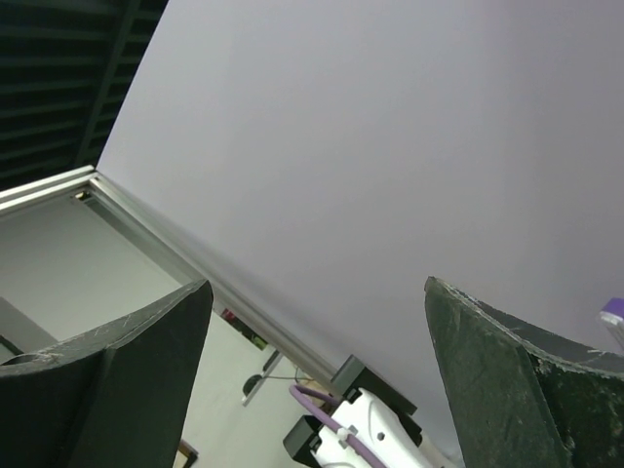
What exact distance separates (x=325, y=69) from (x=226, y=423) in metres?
2.369

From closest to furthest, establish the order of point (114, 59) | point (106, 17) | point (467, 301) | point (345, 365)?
point (467, 301)
point (345, 365)
point (106, 17)
point (114, 59)

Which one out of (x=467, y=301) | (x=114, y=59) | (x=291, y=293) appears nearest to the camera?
(x=467, y=301)

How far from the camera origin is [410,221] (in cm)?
60.5

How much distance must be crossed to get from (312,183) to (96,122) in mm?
2469

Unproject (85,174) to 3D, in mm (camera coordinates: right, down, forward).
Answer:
(-453, -127, 733)

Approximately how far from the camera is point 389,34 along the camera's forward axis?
0.506 m

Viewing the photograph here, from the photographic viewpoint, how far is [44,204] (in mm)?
685

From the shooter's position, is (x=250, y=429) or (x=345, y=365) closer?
(x=345, y=365)

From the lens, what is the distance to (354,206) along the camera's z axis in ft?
2.036

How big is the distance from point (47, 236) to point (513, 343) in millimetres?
3256

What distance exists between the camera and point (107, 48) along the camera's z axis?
2.246 meters

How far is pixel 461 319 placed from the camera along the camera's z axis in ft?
0.358

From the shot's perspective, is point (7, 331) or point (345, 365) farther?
point (7, 331)

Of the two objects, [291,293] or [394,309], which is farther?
[291,293]

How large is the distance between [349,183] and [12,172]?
2470 mm

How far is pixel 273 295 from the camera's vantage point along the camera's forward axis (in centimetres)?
74.4

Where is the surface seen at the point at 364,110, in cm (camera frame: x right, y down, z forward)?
(6.4, -18.7, 55.5)

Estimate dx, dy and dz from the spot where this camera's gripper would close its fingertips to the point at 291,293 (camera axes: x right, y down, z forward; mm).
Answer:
(-53, 85, 581)

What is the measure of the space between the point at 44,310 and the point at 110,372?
2894 mm

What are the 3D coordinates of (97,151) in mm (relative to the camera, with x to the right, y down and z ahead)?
(-1586, -629, 2705)

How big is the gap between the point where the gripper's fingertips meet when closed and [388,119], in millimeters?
456

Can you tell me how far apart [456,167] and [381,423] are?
0.393 m

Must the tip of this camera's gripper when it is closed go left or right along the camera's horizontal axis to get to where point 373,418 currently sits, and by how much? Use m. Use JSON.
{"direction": "right", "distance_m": 0.042}

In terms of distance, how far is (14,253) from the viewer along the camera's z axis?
2517 millimetres

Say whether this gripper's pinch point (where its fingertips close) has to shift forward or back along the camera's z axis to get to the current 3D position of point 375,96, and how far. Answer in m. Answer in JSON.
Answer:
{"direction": "forward", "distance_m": 0.394}

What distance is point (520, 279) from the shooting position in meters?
0.592
